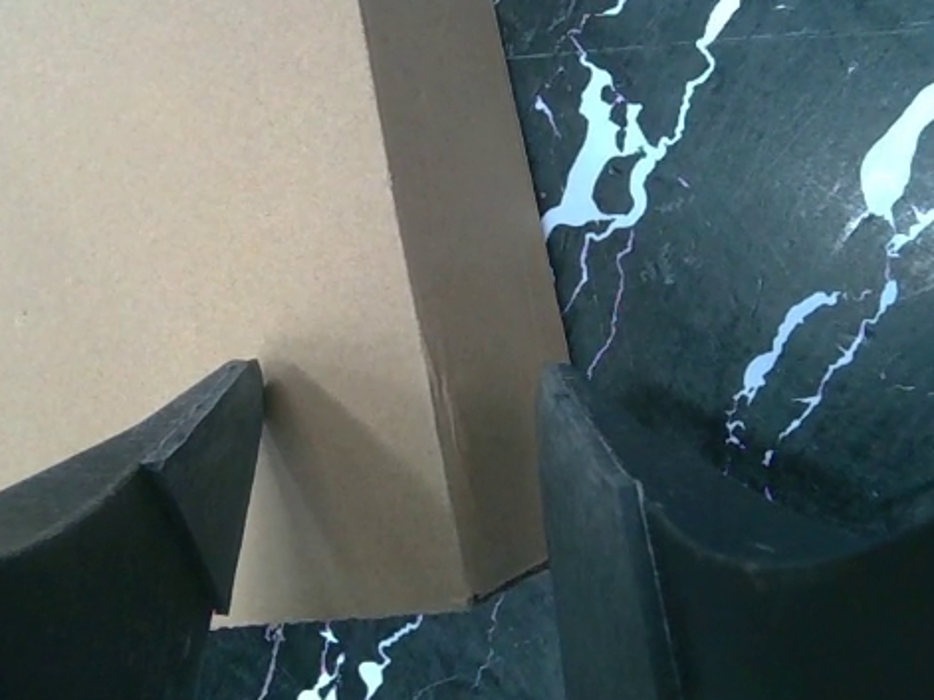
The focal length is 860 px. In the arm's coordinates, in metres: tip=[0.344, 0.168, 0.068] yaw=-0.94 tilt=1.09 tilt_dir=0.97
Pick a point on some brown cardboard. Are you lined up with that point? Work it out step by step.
Brown cardboard: pixel (183, 159)
Going straight down, the gripper lands at: (394, 380)
Error right in the picture ≈ -0.042 m
Error up in the picture ≈ 0.041 m
Picture right, in the arm's axes = (cos(yaw), sin(yaw)) = (cos(-0.94), sin(-0.94)) = (0.590, -0.808)
Picture up, in the arm's axes = (-sin(yaw), cos(yaw)) = (0.808, 0.590)
Move = error right × picture right + error up × picture up = -0.042 × (0.590, -0.808) + 0.041 × (0.808, 0.590) = (0.008, 0.058) m
Target = tip + move = (0.344, 0.168) + (0.008, 0.058) = (0.352, 0.226) m
Distance to move = √(0.008² + 0.058²) = 0.059 m
Lined up (within 0.02 m)? 0.059 ≥ 0.02, so no
